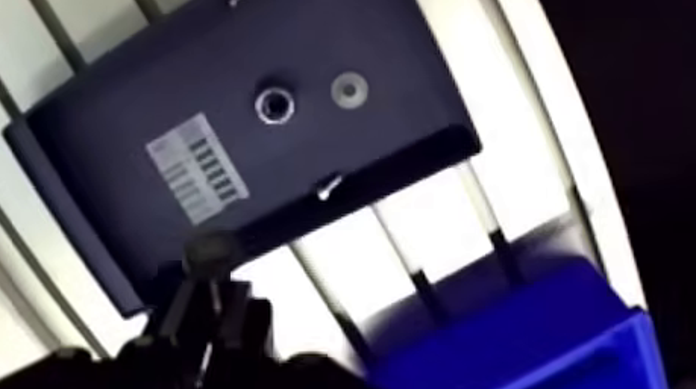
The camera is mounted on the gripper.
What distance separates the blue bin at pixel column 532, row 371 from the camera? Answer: 10.1 inches from the camera.
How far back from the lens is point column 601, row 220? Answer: Estimated at 12.4 inches.
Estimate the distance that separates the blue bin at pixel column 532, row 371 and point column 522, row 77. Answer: 5.9 inches or so.
